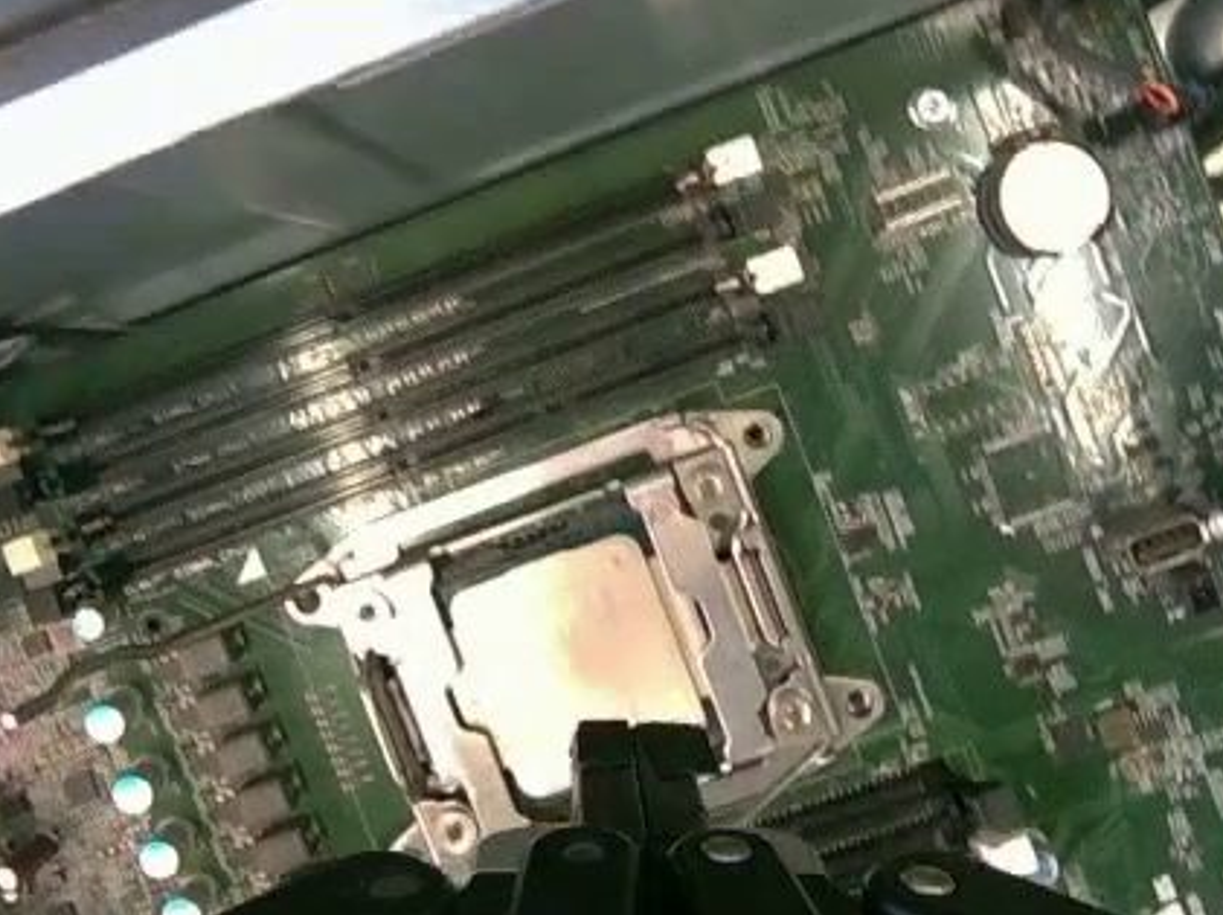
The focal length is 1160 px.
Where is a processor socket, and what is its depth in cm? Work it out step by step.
Pixel: (599, 579)
Edges: (379, 729), (782, 580)
Span in the image = sqrt((782 - 379)^2 + (729 - 580)^2) = 430 px
True span: about 8.4 cm
Depth = focal length * true span / span in the image = 1160 * 8.4 / 430 = 22.7 cm
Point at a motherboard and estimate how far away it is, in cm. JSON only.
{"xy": [838, 419], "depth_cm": 22.3}
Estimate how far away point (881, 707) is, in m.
0.224
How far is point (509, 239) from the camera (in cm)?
22.3
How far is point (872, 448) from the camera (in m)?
0.223
